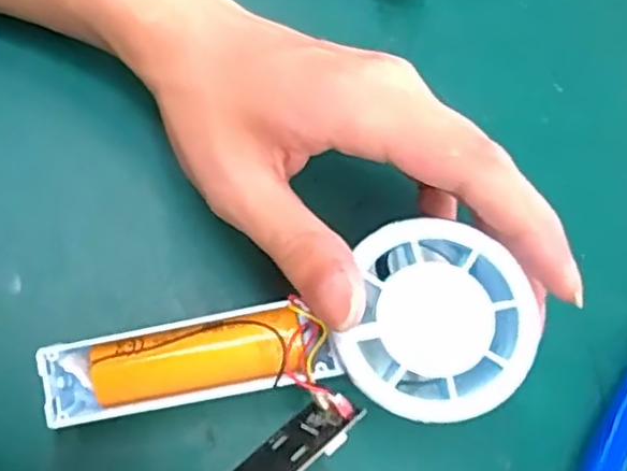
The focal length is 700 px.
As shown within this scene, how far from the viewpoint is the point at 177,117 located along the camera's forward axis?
0.737 ft

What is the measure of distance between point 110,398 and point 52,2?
14.8cm

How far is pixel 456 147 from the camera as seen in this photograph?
199 millimetres

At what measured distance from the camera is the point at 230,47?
0.22m

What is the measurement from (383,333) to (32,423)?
0.13 meters

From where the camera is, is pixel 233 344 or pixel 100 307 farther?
pixel 100 307

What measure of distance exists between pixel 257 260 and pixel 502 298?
0.308 feet

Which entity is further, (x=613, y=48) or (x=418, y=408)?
(x=613, y=48)

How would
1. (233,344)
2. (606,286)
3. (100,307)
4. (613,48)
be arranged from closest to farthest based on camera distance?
(233,344)
(100,307)
(606,286)
(613,48)

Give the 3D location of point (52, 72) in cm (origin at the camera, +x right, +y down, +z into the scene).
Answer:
(-11.4, -7.1, 28.5)

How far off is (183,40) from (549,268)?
0.13 meters

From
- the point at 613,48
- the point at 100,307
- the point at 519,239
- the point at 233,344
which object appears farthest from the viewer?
the point at 613,48

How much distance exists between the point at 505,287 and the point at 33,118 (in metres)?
0.20

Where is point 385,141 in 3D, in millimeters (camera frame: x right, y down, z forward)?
(19, -27, 201)

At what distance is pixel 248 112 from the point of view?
0.21m

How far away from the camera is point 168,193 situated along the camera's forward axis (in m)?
0.28

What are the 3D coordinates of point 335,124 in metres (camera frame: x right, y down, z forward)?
(0.005, -0.032, 0.203)

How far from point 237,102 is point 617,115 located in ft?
0.59

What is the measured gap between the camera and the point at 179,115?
224 millimetres

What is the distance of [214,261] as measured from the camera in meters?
0.27

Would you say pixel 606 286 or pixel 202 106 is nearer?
pixel 202 106

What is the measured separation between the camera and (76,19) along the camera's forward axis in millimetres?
248

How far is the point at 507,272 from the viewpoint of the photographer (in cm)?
21.4
